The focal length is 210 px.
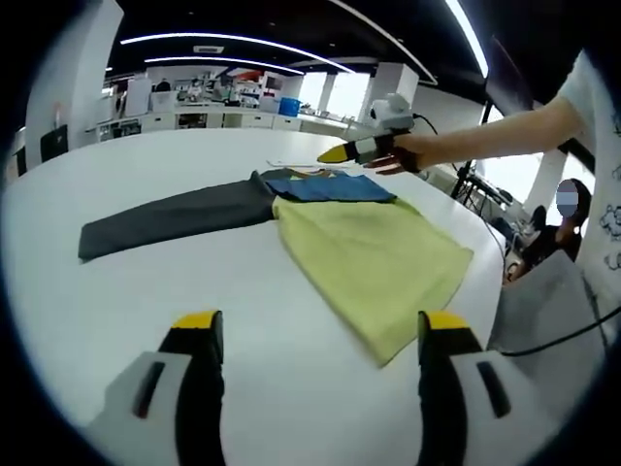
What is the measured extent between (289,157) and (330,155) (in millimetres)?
301

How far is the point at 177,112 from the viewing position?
153.1 centimetres

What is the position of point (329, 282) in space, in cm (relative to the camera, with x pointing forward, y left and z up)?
(22.4, -1.2, -6.1)

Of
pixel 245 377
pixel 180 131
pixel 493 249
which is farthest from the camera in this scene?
pixel 180 131

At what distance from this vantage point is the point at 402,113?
301 millimetres

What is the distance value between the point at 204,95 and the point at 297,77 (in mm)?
3641

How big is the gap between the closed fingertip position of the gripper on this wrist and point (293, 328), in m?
0.061

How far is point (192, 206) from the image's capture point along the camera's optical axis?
0.275 metres

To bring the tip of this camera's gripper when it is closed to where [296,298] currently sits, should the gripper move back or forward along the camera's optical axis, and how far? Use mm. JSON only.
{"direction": "forward", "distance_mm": 73}

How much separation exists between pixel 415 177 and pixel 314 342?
3.119 ft

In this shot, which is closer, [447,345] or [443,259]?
[447,345]

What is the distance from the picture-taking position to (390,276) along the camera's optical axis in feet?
0.838

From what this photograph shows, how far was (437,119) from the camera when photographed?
3.965 metres

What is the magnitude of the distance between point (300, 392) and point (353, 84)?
6.750m

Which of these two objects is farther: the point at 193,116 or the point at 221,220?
the point at 193,116

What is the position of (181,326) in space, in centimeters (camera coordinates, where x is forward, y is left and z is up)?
(7.8, 7.0, -5.0)

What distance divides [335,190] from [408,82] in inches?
195.45

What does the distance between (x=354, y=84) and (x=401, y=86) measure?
2.087 metres

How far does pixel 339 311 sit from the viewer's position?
0.196m

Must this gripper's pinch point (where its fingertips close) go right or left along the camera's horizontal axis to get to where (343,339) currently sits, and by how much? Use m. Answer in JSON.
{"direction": "right", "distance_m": 0.025}

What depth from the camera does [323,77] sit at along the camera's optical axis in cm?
570.2

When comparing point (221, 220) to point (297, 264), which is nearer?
point (297, 264)

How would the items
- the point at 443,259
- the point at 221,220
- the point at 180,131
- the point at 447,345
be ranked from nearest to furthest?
the point at 447,345
the point at 221,220
the point at 443,259
the point at 180,131

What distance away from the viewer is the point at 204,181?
14.03 inches

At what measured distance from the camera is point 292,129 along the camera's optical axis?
2.465 metres

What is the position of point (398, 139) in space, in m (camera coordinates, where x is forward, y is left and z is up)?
(0.318, -0.141, 0.156)

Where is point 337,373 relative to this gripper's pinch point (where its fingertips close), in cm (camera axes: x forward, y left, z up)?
(1.3, -1.8, -7.0)
